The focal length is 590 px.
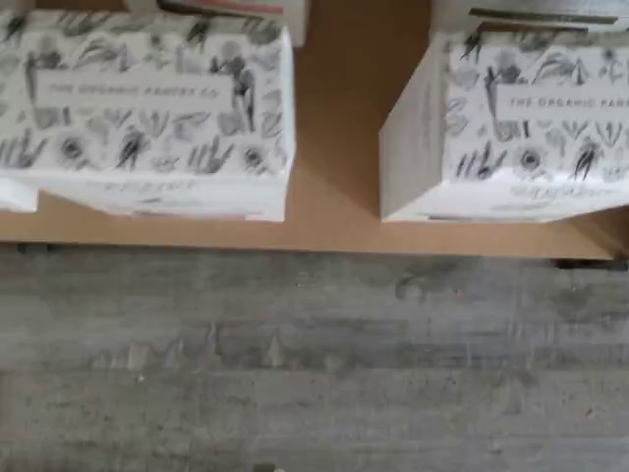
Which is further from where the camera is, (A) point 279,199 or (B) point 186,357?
(B) point 186,357

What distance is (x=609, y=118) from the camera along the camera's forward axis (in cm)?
24.4

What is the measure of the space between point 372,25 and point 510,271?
0.23 meters

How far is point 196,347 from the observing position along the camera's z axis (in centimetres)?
48.0

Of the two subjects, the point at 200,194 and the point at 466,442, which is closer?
the point at 200,194

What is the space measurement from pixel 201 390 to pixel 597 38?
371 mm

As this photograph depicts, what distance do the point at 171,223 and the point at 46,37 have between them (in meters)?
0.19

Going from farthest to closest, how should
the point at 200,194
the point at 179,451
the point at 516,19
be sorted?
1. the point at 179,451
2. the point at 516,19
3. the point at 200,194

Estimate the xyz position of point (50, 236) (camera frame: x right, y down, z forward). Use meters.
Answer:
(-0.188, -0.007, 0.412)

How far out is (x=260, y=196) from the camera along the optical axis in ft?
0.95

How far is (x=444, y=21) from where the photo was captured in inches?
15.53

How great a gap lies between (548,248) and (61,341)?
14.99 inches

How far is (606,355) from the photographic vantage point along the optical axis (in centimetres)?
50.1

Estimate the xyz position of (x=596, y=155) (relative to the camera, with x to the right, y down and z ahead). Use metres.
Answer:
(0.112, -0.037, 0.245)

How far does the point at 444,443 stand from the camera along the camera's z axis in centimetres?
48.6

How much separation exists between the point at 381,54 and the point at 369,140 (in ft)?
0.21

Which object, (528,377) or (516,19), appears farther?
(528,377)

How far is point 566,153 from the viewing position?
9.62 inches

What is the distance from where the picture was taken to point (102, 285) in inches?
18.84

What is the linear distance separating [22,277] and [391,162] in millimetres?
311

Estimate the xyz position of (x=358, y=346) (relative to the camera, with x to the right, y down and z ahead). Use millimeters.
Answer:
(29, 82, 489)

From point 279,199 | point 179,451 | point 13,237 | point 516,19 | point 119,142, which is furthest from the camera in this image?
point 179,451

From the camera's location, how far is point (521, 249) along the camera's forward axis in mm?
432
